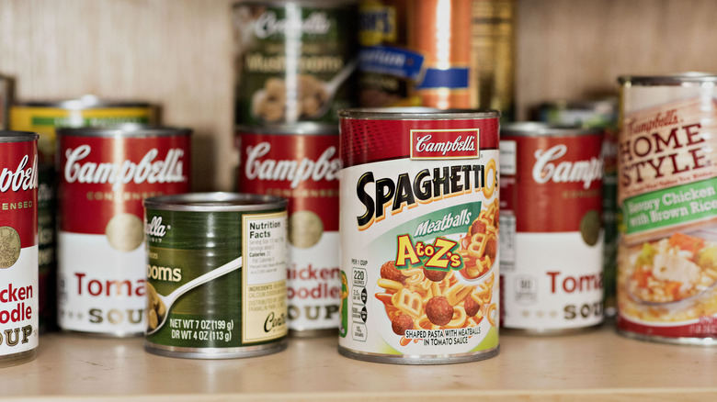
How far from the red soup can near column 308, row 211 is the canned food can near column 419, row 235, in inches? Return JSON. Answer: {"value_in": 3.3}
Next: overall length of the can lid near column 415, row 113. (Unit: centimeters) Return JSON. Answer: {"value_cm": 7.2}
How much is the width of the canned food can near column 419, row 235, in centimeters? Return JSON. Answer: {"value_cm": 7.1}
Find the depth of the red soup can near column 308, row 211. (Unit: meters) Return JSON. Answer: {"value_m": 0.718}
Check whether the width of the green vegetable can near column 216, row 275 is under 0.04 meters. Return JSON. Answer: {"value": false}
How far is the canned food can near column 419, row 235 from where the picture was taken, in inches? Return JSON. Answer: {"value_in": 25.7}
